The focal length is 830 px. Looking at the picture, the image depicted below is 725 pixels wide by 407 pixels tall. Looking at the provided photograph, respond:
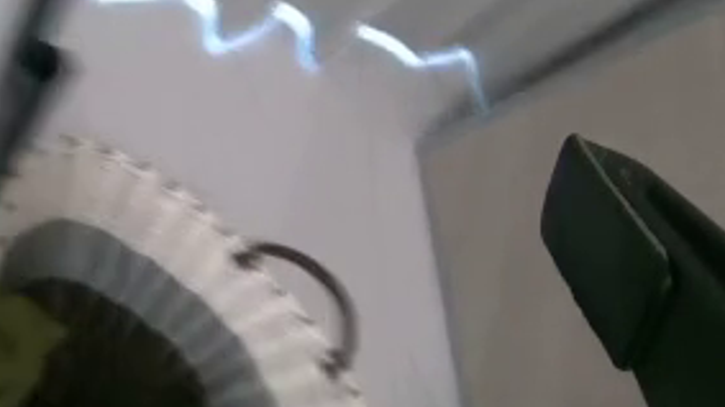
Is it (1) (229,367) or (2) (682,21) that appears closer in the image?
(1) (229,367)

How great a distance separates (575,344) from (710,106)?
383mm

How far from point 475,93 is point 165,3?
2.202ft

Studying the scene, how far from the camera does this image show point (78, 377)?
1076mm

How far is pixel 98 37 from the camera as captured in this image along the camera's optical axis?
1285mm

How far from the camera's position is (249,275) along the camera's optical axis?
2.579ft

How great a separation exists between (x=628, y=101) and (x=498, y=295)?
36.1 centimetres

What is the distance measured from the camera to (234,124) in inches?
54.67

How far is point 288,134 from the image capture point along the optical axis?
57.04 inches

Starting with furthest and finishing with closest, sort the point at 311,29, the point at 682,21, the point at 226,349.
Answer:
the point at 311,29 > the point at 682,21 > the point at 226,349

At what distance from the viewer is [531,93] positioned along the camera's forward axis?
4.728ft

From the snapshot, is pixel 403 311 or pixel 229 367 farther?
pixel 403 311

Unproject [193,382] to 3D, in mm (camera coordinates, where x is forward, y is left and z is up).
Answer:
(1011, 210, -223)

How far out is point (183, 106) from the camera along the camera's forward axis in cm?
133.7

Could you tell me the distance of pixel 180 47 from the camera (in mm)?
1372

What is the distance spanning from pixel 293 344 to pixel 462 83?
3.324 ft

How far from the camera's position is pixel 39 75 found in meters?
0.411

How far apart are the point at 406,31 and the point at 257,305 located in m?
0.869

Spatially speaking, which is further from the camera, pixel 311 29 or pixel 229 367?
pixel 311 29

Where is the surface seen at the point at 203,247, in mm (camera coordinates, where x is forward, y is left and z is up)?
(806, 157, -43)

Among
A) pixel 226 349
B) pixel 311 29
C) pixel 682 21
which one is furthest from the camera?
pixel 311 29

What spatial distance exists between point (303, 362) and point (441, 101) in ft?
3.127

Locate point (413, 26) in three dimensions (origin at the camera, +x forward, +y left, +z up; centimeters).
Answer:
(154.8, -8.5, 32.0)
